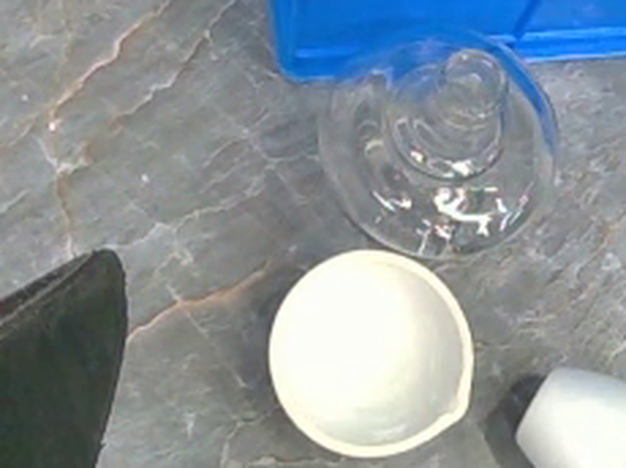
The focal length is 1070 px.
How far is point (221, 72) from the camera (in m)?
0.386
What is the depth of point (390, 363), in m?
0.348
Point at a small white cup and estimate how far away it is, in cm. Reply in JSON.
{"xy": [586, 428], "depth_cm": 32.9}
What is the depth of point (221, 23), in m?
0.392
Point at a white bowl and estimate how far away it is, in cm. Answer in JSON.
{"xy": [368, 338], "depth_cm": 34.9}
